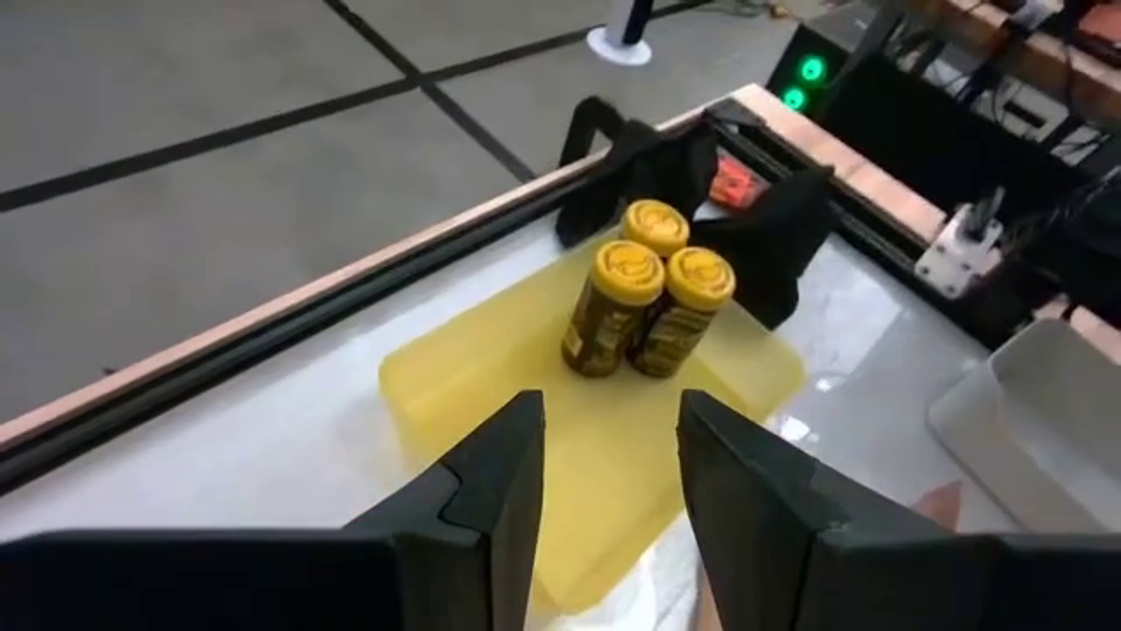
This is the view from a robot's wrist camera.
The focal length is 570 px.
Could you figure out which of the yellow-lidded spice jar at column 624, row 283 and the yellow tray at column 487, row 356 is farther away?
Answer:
the yellow tray
